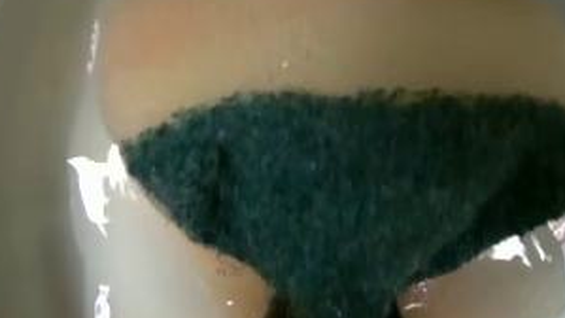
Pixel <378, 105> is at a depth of 3.2 inches.
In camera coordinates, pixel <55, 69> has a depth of 3.2 inches.
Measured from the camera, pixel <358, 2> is 3.1 inches away.
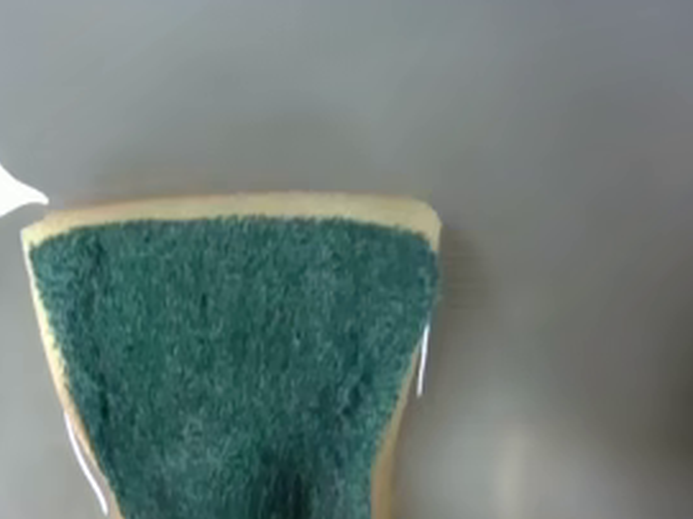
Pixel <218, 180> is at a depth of 5.0 inches.
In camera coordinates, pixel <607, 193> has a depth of 5.2 inches.
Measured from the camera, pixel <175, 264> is 4.0 inches away.
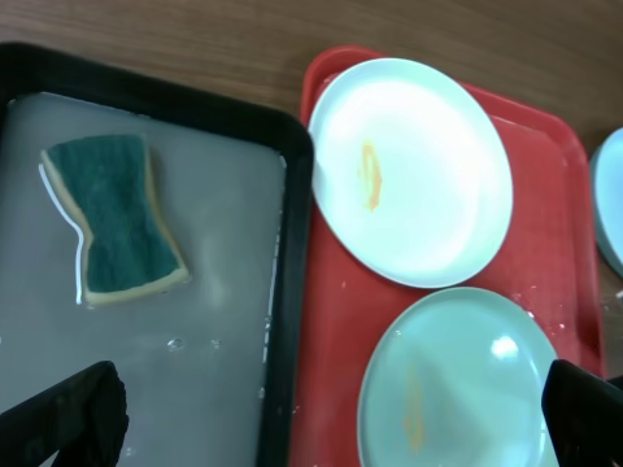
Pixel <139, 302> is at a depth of 10.1 inches.
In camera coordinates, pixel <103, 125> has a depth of 10.7 inches.
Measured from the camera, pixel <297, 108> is 12.8 inches away.
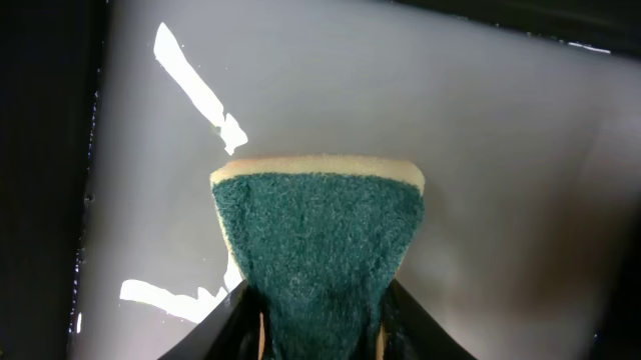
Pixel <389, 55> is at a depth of 3.8 inches.
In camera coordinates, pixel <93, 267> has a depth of 4.4 inches.
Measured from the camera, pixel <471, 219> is 4.0 inches away.
